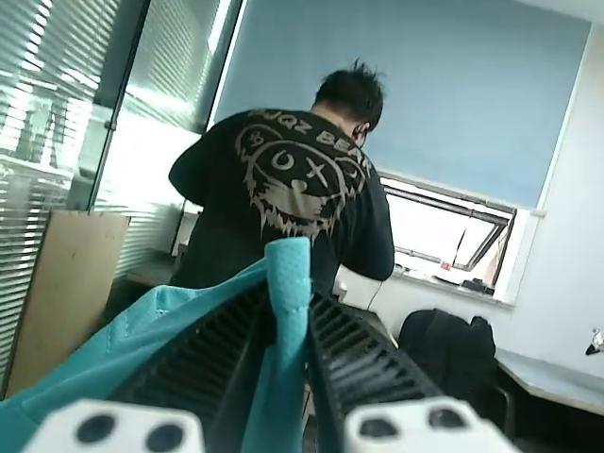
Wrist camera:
Operator: Depth ordering question: point (220, 73) in front of point (512, 387) relative to the camera? Yes or no?
Robot: No.
